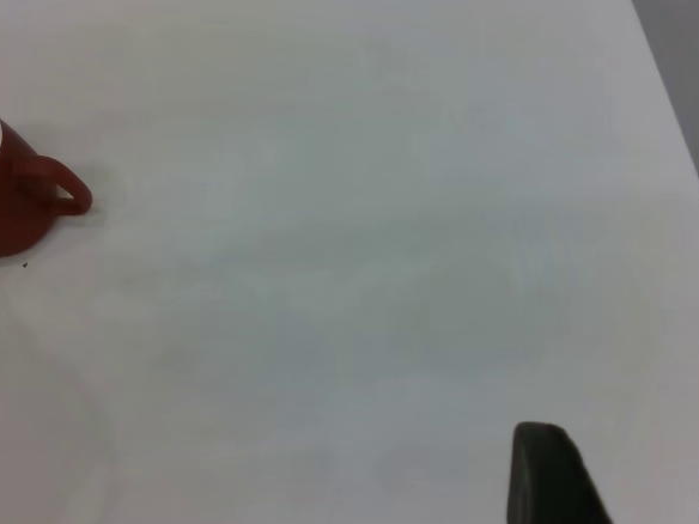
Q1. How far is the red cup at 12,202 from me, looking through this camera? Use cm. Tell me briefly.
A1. Roughly 54.4 centimetres from the viewpoint.

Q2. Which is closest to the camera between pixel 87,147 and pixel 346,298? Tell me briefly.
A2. Pixel 346,298, I think.

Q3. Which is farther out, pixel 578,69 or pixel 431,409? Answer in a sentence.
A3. I think pixel 578,69.

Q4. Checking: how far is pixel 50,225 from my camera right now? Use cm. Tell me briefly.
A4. Depth: 58.8 centimetres.

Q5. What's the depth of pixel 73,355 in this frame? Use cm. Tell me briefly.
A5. Close to 53.2 centimetres.

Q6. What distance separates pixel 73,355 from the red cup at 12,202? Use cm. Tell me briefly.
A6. 12.3 centimetres or so.

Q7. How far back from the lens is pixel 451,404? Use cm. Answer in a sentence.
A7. The depth is 48.9 centimetres.

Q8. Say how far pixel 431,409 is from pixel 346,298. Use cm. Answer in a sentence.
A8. The distance is about 10.4 centimetres.

